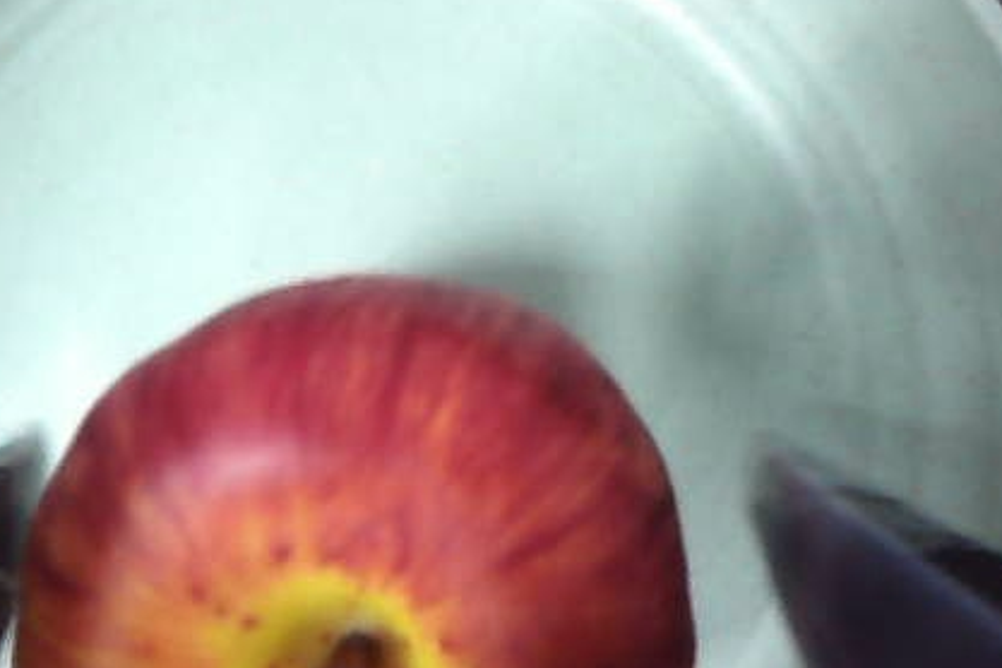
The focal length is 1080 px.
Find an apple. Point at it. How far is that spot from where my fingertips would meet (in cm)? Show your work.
Where the fingertips would meet: at (402, 460), depth ~ 13.4 cm
Apple: at (366, 517), depth ~ 9.3 cm
Forward = object depth - fingertip depth = 9.3 - 13.4 = -4.1 cm
Right of the fingertips ~ -0.3 cm
Down from the fingertips ~ -0.3 cm
Distance = sqrt(forward**2 + right**2 + down**2) = sqrt((-4.1)**2 + (-0.3)**2 + (-0.3)**2) = 4.1 cm
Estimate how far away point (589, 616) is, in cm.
9.2
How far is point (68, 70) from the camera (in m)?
0.174
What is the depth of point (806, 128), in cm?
15.1
